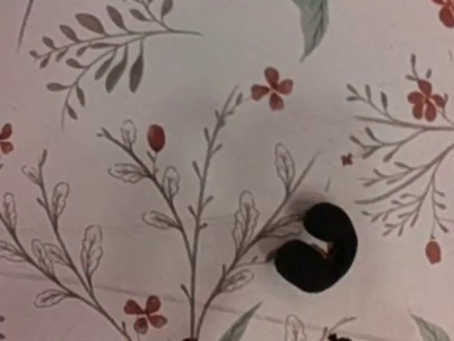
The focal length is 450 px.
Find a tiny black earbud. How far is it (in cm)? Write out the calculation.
Pixel: (309, 267)
Opposite edges: (294, 284), (347, 215)
Apparent span = √((347 - 294)² + (284 - 215)²) = 87 px
True span ≈ 2.7 cm
Distance = focal length × true span / apparent span = 450 × 2.7 / 87 = 14.0 cm
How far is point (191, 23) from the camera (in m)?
0.135
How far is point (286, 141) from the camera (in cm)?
13.6
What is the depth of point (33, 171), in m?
0.133
